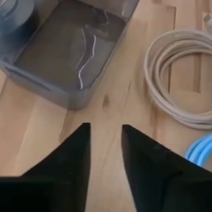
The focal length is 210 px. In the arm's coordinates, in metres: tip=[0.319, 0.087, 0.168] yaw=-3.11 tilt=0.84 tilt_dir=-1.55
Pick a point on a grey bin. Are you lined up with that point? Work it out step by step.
Grey bin: pixel (65, 48)
Where the gripper would land if lowered straight down: (95, 176)
Offset right in the image ≈ -0.041 m
Offset up in the image ≈ 0.180 m
Image right, in the arm's axes = (cos(yaw), sin(yaw)) = (cos(-3.11), sin(-3.11)) = (-1.000, -0.032)
Image up, in the arm's axes = (-sin(yaw), cos(yaw)) = (0.032, -1.000)
Move = offset right * image right + offset up * image up = -0.041 * (-1.000, -0.032) + 0.180 * (0.032, -1.000) = (0.047, -0.179) m
Target = tip + move = (0.319, 0.087) + (0.047, -0.179) = (0.366, -0.092) m
Distance to move = sqrt(0.047^2 + (-0.179)^2) = 0.185 m
Lined up (within 0.02 m)? 0.185 >= 0.02, so no
